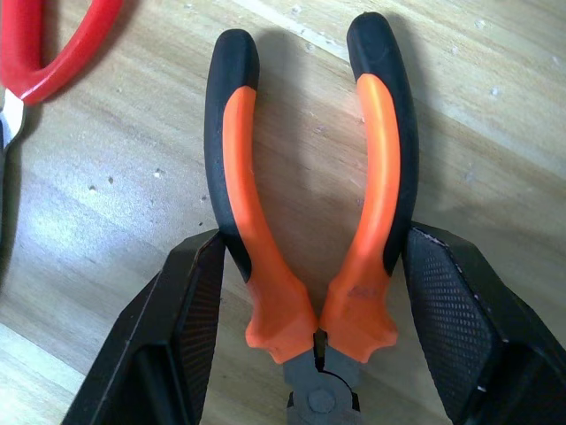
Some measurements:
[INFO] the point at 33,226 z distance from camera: 115 mm
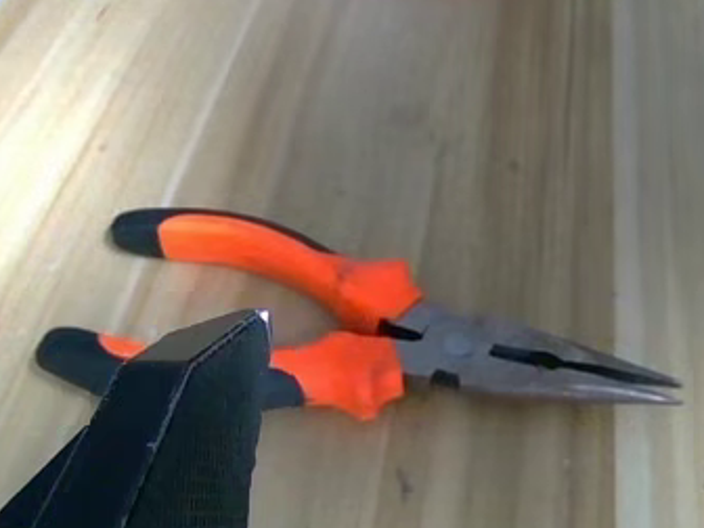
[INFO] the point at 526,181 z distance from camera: 251 mm
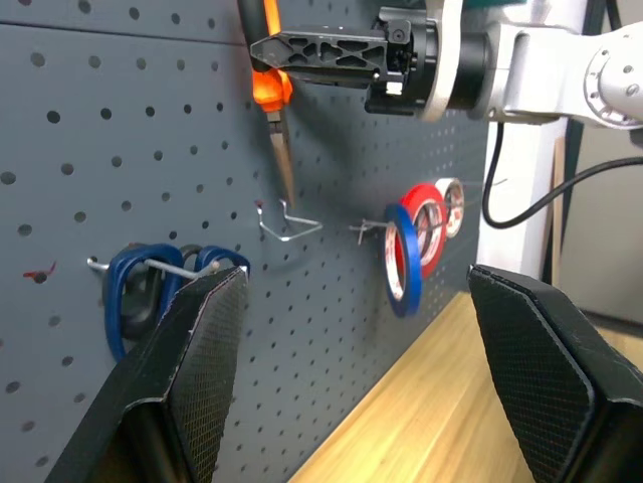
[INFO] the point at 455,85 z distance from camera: 255 mm
